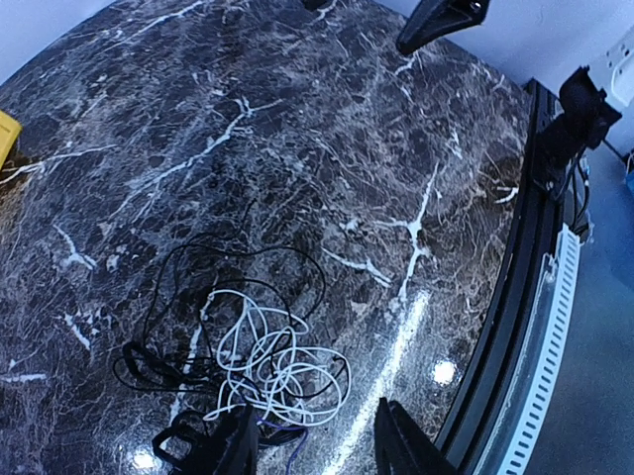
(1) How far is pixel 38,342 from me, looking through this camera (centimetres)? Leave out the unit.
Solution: 22.6
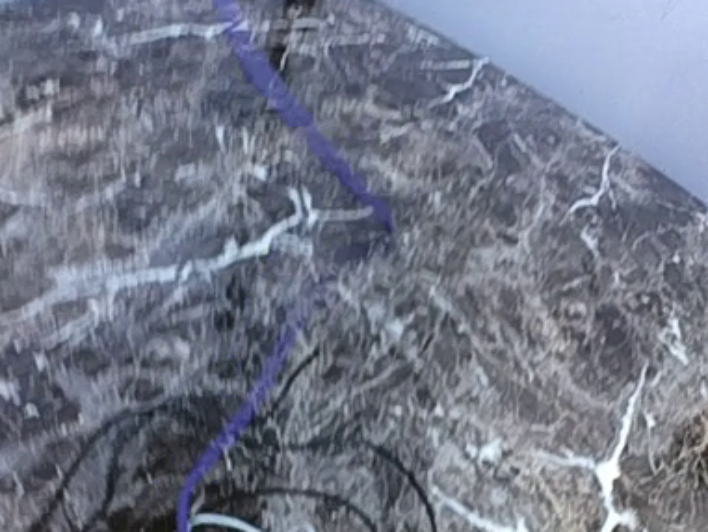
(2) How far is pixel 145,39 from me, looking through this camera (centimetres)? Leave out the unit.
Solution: 48.2
